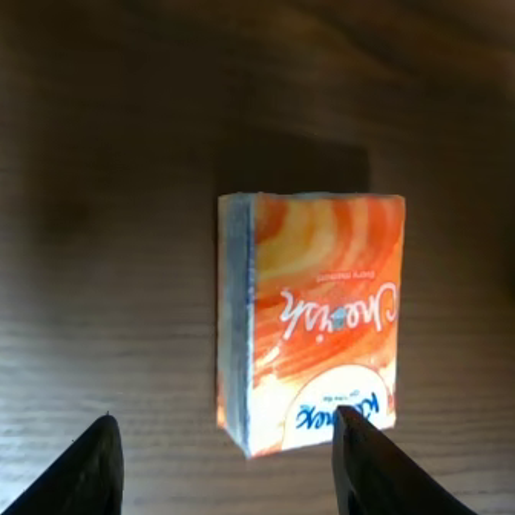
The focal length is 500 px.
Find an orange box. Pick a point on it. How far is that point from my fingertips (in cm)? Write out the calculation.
Where the fingertips would meet: pixel (215, 456), depth ≈ 9.5 cm
Orange box: pixel (313, 321), depth ≈ 13.7 cm
Ahead = object depth − fingertip depth = 13.7 − 9.5 = 4.2 cm
Right of the fingertips ≈ 2.7 cm
Down from the fingertips ≈ -2.2 cm
Distance = √(ahead² + right² + down²) = √(4.2² + 2.7² + (-2.2)²) = 5.5 cm
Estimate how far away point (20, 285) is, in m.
0.140
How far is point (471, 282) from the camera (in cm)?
19.3
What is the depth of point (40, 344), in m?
0.144
